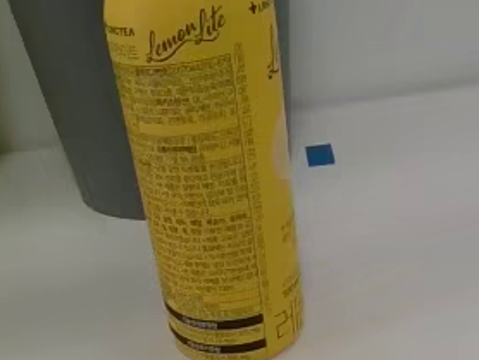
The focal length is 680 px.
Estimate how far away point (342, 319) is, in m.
0.32
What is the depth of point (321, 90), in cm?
56.4
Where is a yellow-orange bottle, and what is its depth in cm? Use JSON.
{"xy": [192, 33], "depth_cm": 22.6}
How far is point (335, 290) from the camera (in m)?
0.34
